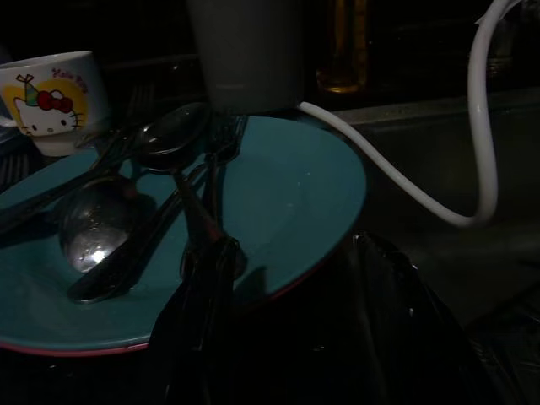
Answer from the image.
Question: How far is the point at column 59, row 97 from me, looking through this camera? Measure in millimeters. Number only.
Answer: 301

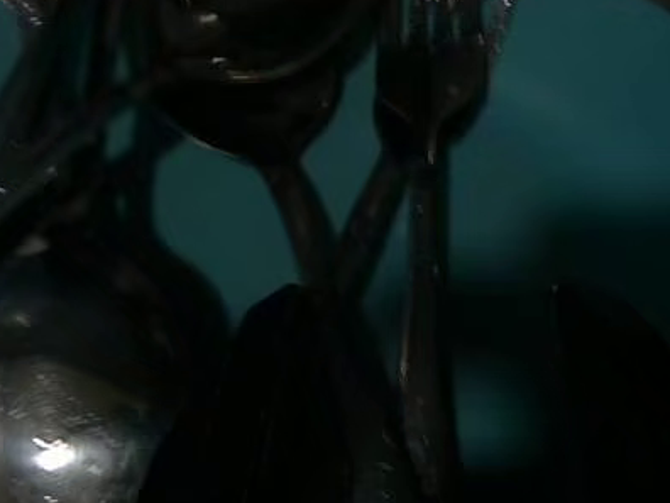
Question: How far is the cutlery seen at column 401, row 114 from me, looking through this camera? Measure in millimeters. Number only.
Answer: 145

